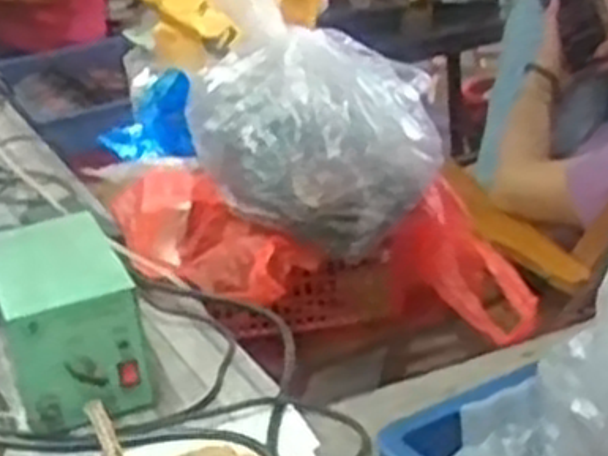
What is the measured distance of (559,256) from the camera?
4.483ft

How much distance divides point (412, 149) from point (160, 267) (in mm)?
246

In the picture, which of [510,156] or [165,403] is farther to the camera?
[510,156]

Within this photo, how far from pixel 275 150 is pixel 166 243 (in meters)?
0.13

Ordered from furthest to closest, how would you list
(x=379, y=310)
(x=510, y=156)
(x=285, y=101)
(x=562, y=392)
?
(x=510, y=156)
(x=379, y=310)
(x=285, y=101)
(x=562, y=392)

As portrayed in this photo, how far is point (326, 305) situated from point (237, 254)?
117mm

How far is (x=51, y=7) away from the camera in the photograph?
2211 millimetres

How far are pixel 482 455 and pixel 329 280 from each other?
0.45 metres

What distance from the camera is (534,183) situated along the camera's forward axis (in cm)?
141.0

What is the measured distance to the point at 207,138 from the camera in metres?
1.04

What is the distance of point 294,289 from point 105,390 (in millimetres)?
313

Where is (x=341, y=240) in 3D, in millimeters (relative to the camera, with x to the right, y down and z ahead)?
(33, 11, 1022)

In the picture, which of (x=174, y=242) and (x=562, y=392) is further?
(x=174, y=242)

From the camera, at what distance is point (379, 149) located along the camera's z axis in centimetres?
101.5

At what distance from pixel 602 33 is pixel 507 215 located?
0.35m

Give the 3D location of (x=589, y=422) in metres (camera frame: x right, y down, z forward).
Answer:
(0.121, 0.082, 0.498)

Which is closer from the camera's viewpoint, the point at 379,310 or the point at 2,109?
the point at 379,310

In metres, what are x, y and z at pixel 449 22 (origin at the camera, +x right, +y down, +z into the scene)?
(0.296, -0.420, 2.391)

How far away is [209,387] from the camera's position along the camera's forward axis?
84.9 cm

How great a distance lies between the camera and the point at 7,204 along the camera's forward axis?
116.4cm

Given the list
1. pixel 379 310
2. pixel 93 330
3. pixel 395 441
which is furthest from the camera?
pixel 379 310

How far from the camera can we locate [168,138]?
3.734 ft
